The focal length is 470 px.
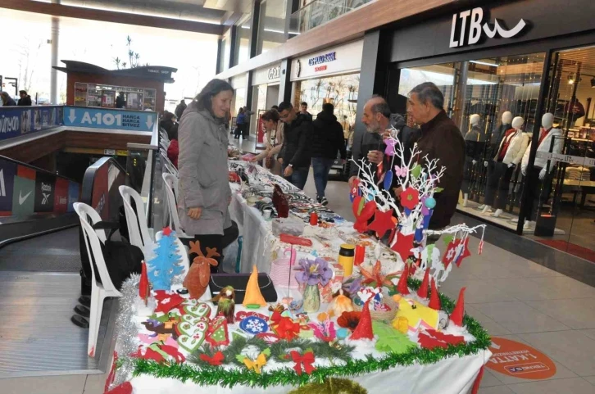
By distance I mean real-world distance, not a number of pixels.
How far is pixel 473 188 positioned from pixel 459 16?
2517 mm

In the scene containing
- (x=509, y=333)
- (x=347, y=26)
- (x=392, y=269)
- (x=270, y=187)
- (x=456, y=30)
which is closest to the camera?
(x=392, y=269)

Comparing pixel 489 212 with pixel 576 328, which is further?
pixel 489 212

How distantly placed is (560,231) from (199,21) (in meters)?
26.7

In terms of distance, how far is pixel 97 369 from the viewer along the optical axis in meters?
2.51

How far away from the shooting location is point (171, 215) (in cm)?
411

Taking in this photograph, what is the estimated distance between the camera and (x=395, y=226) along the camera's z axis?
8.00ft

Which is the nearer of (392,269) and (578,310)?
(392,269)

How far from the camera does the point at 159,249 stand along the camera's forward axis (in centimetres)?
201

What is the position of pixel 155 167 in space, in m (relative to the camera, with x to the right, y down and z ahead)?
(-1.44, -0.30, 4.78)

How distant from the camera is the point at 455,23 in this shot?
6.65 meters

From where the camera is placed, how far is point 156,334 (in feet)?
5.30

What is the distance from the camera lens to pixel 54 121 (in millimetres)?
9203

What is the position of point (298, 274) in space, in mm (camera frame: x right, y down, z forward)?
(5, 320, 1949)

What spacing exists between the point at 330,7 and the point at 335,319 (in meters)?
11.1

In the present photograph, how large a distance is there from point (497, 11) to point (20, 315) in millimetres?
6072

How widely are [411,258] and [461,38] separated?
17.0 ft

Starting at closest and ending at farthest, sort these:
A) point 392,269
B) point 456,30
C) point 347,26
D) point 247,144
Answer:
point 392,269 < point 456,30 < point 347,26 < point 247,144

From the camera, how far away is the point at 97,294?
2576 mm

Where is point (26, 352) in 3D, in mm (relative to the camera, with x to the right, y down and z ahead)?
(-1521, 875, 2660)

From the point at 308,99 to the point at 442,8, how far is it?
7.95m

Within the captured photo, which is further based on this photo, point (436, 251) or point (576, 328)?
point (576, 328)

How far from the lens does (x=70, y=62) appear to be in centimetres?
1315
